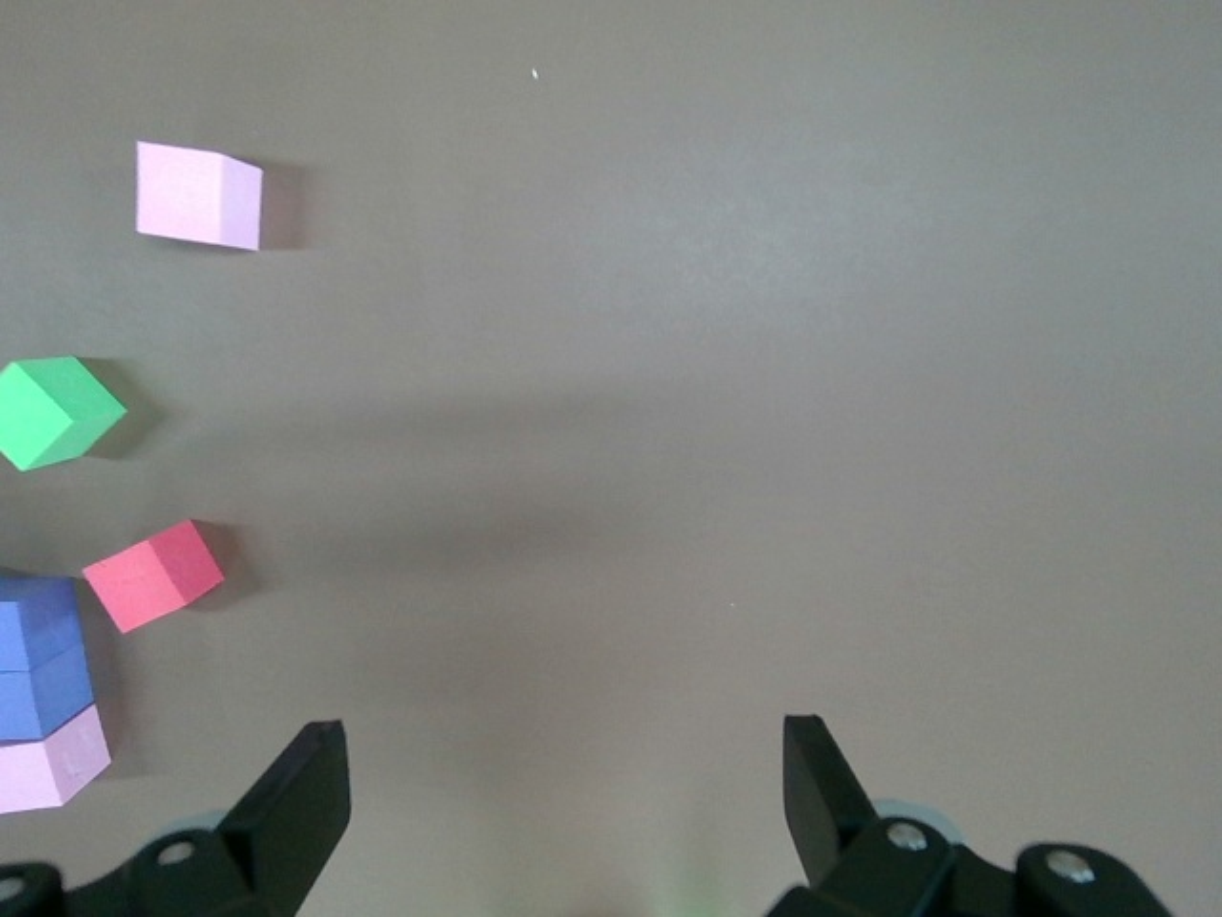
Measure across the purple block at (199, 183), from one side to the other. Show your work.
Physical size ≈ 6.1 cm
Edges: (191, 239), (204, 152)
Size in pixels = √((204 - 191)² + (239 - 152)²) = 88 px
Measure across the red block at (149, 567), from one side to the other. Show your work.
Physical size ≈ 6.0 cm
Edges: (138, 543), (171, 612)
Size in pixels = √((171 - 138)² + (612 - 543)²) = 76 px
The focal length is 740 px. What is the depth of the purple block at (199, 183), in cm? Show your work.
Depth = focal length · physical size / size in pixels = 740 · 6.1 / 88 = 51.3 cm
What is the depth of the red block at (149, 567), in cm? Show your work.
Depth = focal length · physical size / size in pixels = 740 · 6.0 / 76 = 58.4 cm
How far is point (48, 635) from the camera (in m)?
0.61
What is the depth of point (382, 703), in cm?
66.0
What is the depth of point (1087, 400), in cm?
59.6
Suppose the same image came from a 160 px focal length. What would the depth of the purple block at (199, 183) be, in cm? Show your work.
Depth = focal length · physical size / size in pixels = 160 · 6.1 / 88 = 11.1 cm
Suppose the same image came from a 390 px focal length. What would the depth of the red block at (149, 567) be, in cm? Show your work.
Depth = focal length · physical size / size in pixels = 390 · 6.0 / 76 = 30.8 cm
